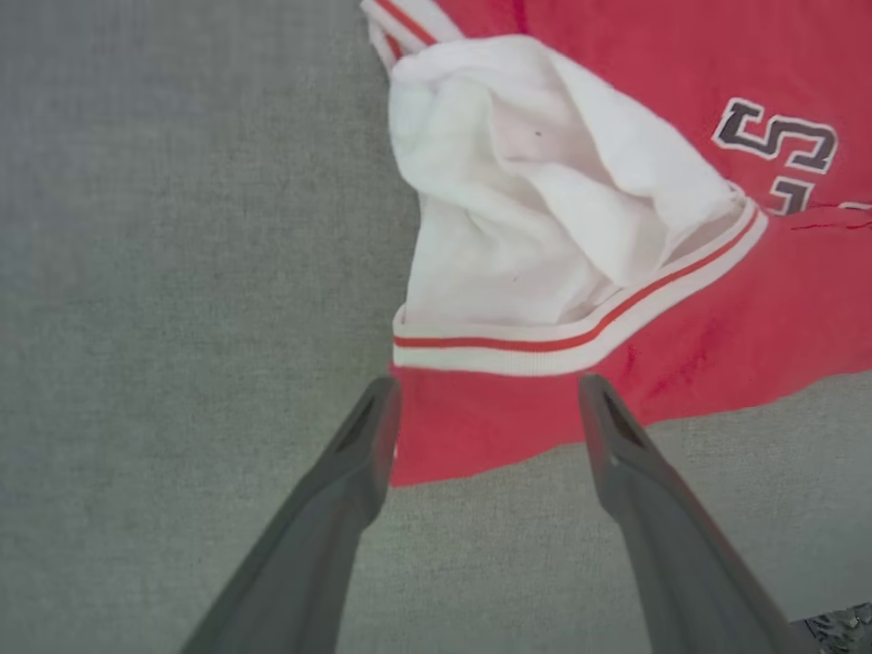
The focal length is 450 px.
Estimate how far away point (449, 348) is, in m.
0.140
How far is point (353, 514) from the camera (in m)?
0.074
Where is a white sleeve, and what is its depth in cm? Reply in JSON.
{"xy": [533, 182], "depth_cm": 13.8}
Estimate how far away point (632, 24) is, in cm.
17.9
